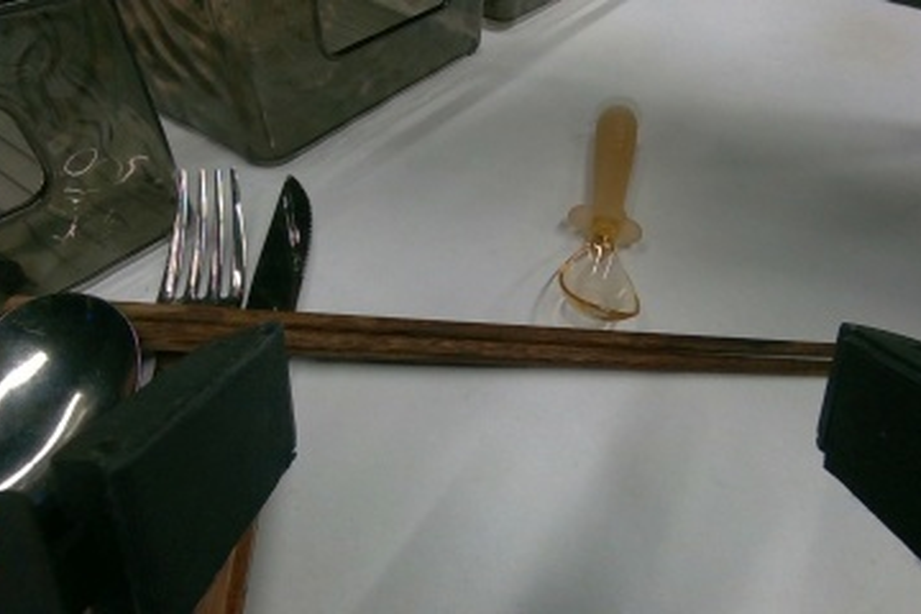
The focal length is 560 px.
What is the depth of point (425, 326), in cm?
16.2
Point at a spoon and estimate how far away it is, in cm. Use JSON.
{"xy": [57, 364], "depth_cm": 13.0}
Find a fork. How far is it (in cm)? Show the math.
Position in the image: (205, 254)
Edges: (172, 233), (243, 238)
Size in pixels = √((243 − 172)² + (238 − 233)²) = 71 px
True size ≈ 2.2 cm
Depth = focal length × true size ÷ size in pixels = 560 × 2.2 ÷ 71 = 17.4 cm
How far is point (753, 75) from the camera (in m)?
0.321
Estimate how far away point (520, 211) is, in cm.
21.5
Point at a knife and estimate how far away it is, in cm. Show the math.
Position in the image: (282, 262)
Edges: (264, 241), (308, 252)
Size in pixels = √((308 − 264)² + (252 − 241)²) = 45 px
True size ≈ 1.5 cm
Depth = focal length × true size ÷ size in pixels = 560 × 1.5 ÷ 45 = 18.7 cm
